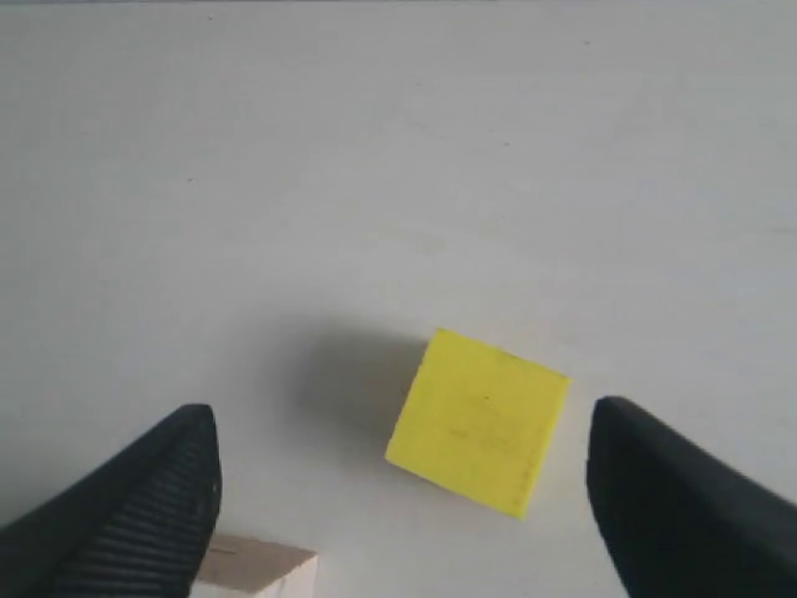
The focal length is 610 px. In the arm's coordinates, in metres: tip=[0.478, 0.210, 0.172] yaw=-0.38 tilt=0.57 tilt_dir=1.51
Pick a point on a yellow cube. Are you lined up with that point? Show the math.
Yellow cube: at (475, 429)
Spot straight below the gripper: (458, 416)
Gap right in the image ≈ 0.006 m
Gap up in the image ≈ -0.005 m
Image right, in the arm's axes = (cos(yaw), sin(yaw)) = (cos(-0.38), sin(-0.38)) = (0.929, -0.371)
Image up, in the arm's axes = (-sin(yaw), cos(yaw)) = (0.371, 0.929)
Move = gap right × image right + gap up × image up = 0.006 × (0.929, -0.371) + (-0.005) × (0.371, 0.929) = (0.004, -0.007) m
Goal = tip + move = (0.478, 0.210) + (0.004, -0.007) = (0.482, 0.203) m
Distance to move = √(0.004² + (-0.007)²) = 0.008 m
Lined up (within 0.02 m)? 0.008 < 0.02, so yes
